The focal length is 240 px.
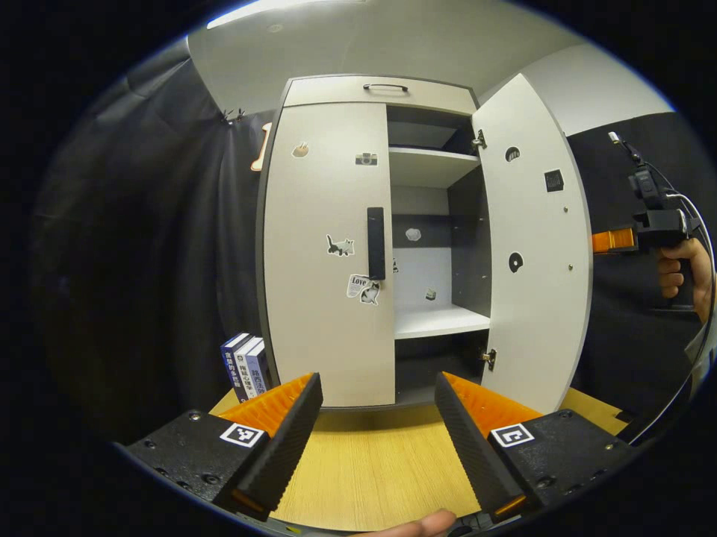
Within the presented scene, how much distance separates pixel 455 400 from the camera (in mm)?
102

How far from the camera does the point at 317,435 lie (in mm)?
476

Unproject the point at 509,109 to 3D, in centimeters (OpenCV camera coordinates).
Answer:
(28.6, -36.4, 29.5)

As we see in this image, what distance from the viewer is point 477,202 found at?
1.764 ft

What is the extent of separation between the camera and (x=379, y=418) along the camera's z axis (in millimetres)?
546

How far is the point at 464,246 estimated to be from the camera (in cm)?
63.8

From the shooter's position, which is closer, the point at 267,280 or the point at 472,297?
the point at 267,280

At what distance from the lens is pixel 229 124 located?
874 mm

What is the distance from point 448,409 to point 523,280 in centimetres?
36.8

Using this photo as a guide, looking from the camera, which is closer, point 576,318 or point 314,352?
point 576,318

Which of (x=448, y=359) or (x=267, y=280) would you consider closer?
(x=267, y=280)

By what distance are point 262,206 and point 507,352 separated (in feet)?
1.989

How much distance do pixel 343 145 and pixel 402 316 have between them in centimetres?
49.5

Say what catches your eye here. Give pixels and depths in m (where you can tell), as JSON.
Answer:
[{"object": "shoe cabinet", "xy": [380, 97], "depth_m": 0.443}, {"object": "wooden tabletop", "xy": [372, 462]}, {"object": "black vertical handle", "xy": [376, 243], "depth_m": 0.415}, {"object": "shelves", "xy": [436, 321], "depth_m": 0.541}]

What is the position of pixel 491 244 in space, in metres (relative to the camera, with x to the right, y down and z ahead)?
(0.290, -0.062, 0.461)

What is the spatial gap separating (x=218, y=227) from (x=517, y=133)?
1077 mm

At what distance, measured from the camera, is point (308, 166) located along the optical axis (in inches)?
17.36

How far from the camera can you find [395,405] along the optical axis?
47.5cm
